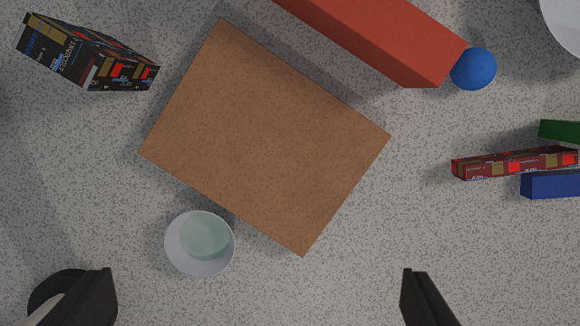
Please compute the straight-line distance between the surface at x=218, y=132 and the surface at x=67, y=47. about 14.2 cm
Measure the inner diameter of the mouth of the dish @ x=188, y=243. about 7.0 cm
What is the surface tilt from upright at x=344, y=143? about 90 deg
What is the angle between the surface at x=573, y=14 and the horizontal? about 0 deg
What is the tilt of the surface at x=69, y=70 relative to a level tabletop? about 0 deg
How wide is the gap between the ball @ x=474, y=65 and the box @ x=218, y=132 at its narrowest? about 7.7 cm
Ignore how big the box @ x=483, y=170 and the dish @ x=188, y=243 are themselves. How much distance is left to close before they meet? about 23.1 cm
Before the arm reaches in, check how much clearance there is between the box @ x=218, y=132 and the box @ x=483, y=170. about 7.4 cm
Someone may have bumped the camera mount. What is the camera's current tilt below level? about 79 deg
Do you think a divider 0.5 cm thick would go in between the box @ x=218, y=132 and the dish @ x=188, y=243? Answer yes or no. yes
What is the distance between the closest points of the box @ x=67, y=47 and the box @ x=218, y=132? about 2.8 cm
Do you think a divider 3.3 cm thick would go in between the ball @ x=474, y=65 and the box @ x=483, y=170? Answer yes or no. yes
